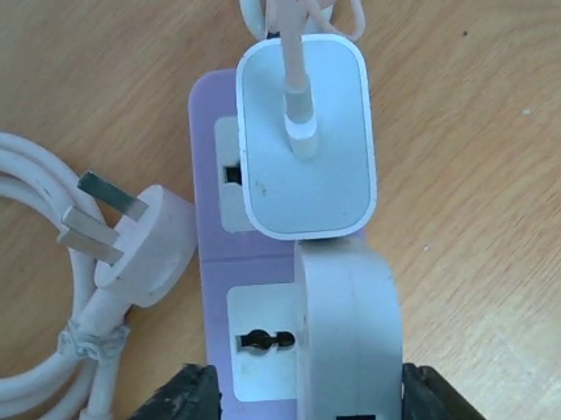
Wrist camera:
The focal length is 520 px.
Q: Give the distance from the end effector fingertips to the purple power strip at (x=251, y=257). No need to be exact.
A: ~5 cm
